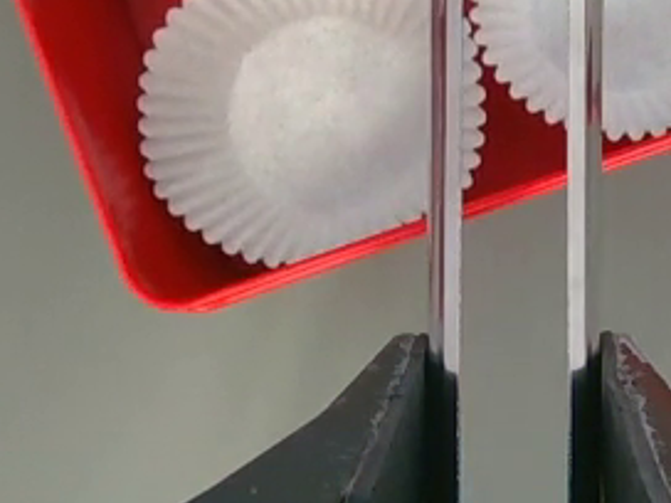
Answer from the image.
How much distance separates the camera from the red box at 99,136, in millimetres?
212 mm.

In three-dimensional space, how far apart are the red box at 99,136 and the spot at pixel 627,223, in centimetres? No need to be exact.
13 cm.

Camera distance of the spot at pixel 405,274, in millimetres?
254 mm.

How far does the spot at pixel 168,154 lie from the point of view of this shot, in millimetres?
233 mm.

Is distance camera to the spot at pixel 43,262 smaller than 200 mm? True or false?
False.

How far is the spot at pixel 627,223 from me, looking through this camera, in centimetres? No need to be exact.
24 cm.

